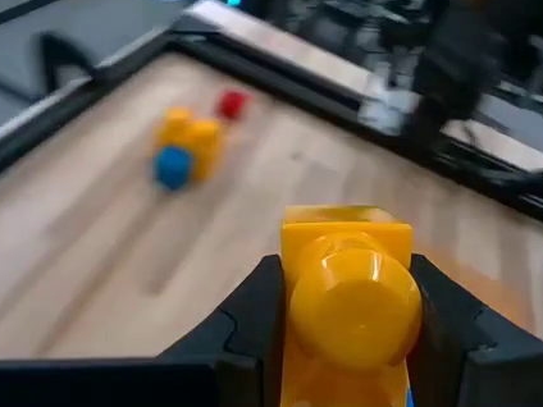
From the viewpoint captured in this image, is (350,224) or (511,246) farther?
(511,246)

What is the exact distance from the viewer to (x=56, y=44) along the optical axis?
1.526 ft

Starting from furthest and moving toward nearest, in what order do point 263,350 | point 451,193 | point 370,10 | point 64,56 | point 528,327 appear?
1. point 370,10
2. point 451,193
3. point 64,56
4. point 528,327
5. point 263,350

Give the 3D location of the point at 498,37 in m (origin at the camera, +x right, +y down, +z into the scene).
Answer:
(0.249, -0.182, 0.438)

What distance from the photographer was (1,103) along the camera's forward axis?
5.624 ft

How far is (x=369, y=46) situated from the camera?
88.99 inches

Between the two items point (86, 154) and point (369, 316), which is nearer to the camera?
point (369, 316)

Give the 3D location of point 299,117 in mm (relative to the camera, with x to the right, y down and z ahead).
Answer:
(38, -117, 561)

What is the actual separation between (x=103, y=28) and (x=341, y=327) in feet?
8.260

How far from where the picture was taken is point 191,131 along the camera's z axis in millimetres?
416

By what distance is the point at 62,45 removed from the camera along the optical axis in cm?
46.4

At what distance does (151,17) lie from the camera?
2.433 m

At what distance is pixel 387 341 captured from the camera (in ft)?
0.255

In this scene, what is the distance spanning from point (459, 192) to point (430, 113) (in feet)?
0.368

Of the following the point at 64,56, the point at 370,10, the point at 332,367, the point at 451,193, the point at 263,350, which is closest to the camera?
the point at 263,350

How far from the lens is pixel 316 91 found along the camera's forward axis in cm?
58.8

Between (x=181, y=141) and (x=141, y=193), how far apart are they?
0.210 feet

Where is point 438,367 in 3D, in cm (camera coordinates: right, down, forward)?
(3.0, 3.0, 7.3)

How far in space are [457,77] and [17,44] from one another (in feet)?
6.998

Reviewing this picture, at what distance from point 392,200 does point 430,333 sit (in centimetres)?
43.6

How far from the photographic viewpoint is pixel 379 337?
77mm

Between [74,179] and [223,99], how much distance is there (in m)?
0.197
